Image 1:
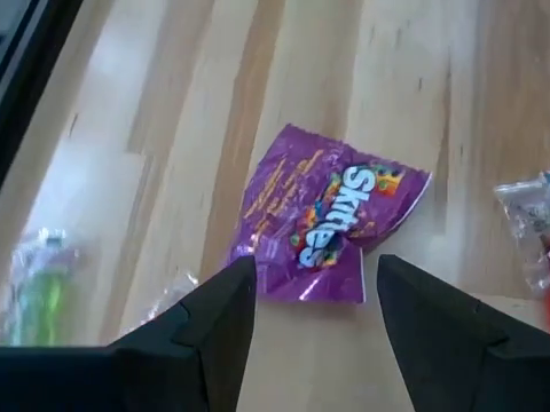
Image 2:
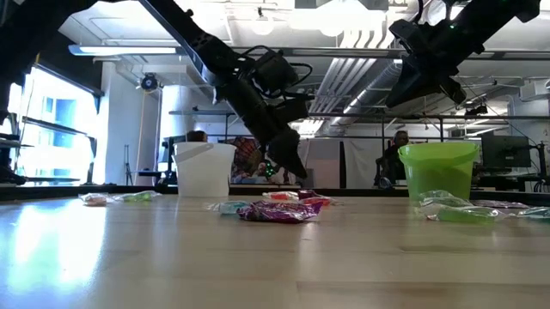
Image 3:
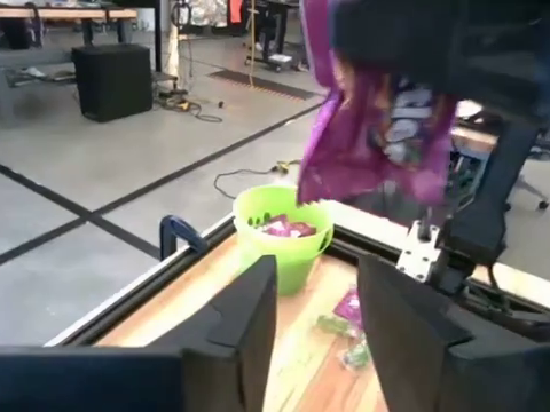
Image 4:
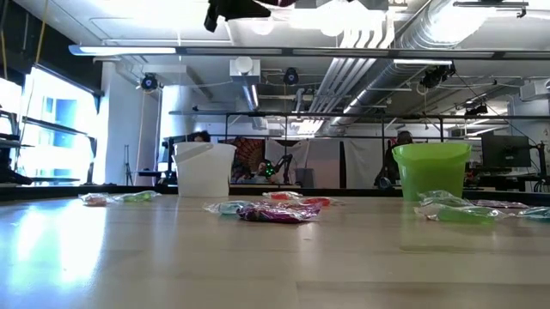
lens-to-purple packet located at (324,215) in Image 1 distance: 0.151 m.
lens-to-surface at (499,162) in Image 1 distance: 0.154 m.
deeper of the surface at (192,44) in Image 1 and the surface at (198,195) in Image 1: The surface at (192,44) in Image 1.
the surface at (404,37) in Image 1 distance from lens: 0.186 m.
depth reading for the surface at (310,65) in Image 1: 0.193 m.
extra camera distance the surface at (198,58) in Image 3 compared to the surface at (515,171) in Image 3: 5.292 m.
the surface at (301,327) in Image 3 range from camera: 0.507 m.
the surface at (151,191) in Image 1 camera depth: 0.188 m.
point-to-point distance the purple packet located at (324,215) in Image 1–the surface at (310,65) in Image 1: 0.087 m.
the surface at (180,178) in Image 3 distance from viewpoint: 2.687 m.
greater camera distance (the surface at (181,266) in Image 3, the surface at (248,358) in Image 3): The surface at (181,266) in Image 3.
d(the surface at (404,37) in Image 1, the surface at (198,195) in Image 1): 0.131 m.
